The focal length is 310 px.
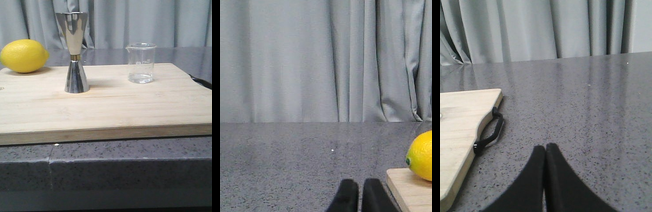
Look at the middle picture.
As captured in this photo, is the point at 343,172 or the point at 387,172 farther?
the point at 343,172

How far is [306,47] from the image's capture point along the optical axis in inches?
28.25

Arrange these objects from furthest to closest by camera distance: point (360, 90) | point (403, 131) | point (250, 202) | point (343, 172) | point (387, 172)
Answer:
point (360, 90)
point (403, 131)
point (343, 172)
point (387, 172)
point (250, 202)

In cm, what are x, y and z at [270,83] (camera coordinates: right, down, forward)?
(-12.6, -5.3, 75.4)

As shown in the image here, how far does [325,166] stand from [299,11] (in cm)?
37.3

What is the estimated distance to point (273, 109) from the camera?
76.0 cm

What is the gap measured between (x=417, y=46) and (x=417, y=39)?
14 mm

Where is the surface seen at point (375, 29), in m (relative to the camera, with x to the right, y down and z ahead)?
(0.111, -0.174, 0.710)

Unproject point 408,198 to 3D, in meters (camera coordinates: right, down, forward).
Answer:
(0.091, 0.103, 0.342)

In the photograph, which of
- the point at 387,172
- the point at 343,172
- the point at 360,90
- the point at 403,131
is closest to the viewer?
the point at 387,172

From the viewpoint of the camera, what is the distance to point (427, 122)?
745mm

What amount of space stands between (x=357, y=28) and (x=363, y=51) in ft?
0.170

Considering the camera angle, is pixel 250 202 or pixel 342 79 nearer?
pixel 250 202

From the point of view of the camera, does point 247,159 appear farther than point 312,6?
No

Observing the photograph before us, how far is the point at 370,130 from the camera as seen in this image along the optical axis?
68.0 cm

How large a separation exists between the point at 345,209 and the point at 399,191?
0.290 metres

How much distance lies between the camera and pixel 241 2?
720 mm

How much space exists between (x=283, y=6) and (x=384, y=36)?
23.3 cm

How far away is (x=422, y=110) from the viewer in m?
0.747

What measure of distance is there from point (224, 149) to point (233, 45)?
0.257m

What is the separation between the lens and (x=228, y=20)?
709mm

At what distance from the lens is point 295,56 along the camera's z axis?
72.7 centimetres

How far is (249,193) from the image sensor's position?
1.344ft
